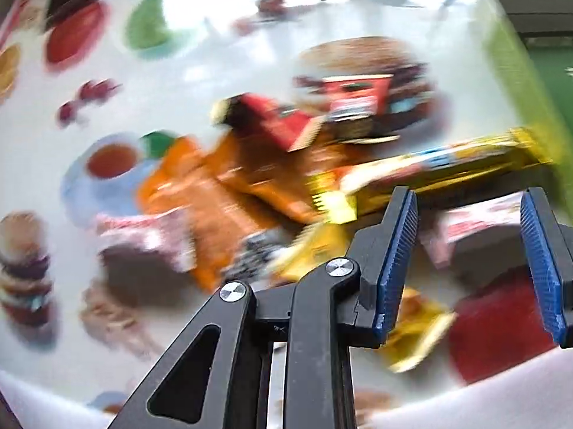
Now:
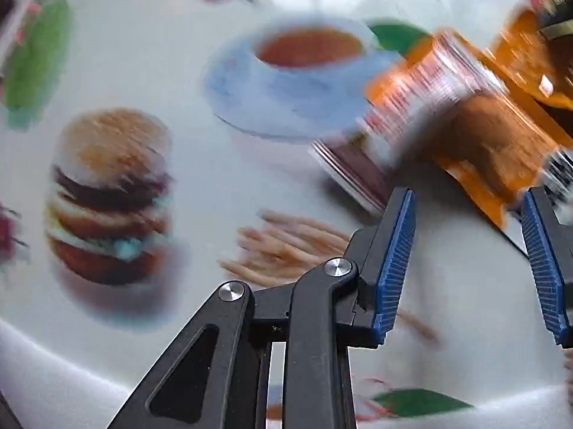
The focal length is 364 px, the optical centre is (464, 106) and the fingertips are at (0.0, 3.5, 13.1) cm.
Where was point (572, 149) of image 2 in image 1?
[267, 232]
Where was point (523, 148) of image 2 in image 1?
[224, 235]
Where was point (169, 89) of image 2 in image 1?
[46, 197]
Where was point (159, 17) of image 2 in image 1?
[37, 140]
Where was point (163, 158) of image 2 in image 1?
[45, 244]
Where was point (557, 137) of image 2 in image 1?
[259, 220]
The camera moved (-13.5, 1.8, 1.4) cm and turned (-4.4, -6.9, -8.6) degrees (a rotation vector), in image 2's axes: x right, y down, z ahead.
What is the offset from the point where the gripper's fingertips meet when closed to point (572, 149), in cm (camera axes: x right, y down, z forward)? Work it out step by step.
Match in image 1: (267, 232)
Lens distortion: too large to triangulate
Depth by eye ~ 15.7 cm
Right of the camera = (x - centre x) * depth / focal length = (572 - 464) * 15.7 / 364 = 4.7 cm
Down from the camera = (y - centre y) * depth / focal length = (149 - 106) * 15.7 / 364 = 1.9 cm
From the fingertips = (right, down, depth) - fingertips = (4.7, 1.9, 15.7) - (0.0, 3.5, 13.1) = (4.7, -1.6, 2.6) cm
Between the fingers? no
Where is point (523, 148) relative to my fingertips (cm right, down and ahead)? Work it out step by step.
Match in image 1: (224, 235)
Lens distortion: too large to triangulate
Depth by eye ~ 15.1 cm
Right of the camera = (x - centre x) * depth / focal length = (523 - 464) * 15.1 / 364 = 2.4 cm
Down from the camera = (y - centre y) * depth / focal length = (148 - 106) * 15.1 / 364 = 1.7 cm
From the fingertips = (right, down, depth) - fingertips = (2.4, 1.7, 15.1) - (0.0, 3.5, 13.1) = (2.4, -1.8, 2.0) cm
Between the fingers? no
